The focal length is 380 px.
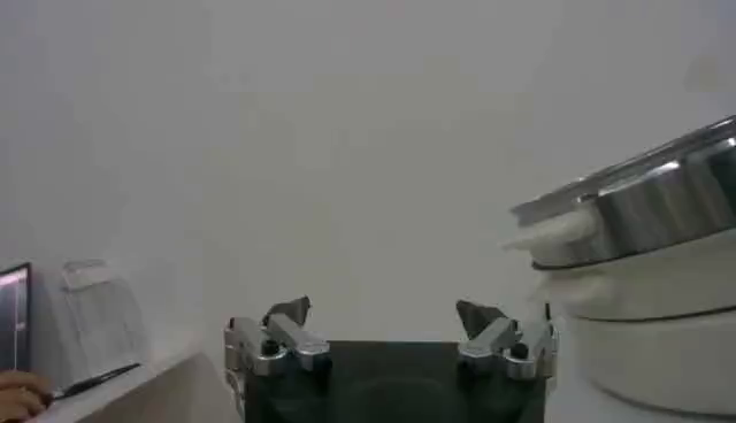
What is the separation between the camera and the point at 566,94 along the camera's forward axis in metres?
0.743

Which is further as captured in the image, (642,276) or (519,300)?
(519,300)

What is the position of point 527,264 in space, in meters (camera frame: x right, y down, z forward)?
(0.297, 0.097, 0.695)

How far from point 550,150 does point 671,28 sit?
0.372 m

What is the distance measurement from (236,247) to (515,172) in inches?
21.01

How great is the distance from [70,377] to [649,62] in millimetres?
1261

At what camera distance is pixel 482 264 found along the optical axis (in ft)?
2.267

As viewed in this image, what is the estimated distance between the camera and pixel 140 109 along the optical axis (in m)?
0.668

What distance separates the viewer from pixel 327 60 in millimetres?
678

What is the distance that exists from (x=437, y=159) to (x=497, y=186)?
0.414 feet

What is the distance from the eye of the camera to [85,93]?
0.671 m

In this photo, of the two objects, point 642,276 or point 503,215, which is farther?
point 503,215

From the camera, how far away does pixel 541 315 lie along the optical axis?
0.695 m

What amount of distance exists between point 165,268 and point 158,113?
275 millimetres

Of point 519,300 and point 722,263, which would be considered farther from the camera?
point 519,300

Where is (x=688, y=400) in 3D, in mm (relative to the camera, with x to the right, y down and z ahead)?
(277, 162, 325)

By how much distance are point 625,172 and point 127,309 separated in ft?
2.485

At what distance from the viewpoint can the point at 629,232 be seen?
1.066 feet

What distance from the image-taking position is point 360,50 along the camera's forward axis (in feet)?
2.252

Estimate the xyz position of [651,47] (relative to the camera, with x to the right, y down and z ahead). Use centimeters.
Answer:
(58.3, -33.5, 76.7)

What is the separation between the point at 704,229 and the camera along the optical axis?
0.297 meters
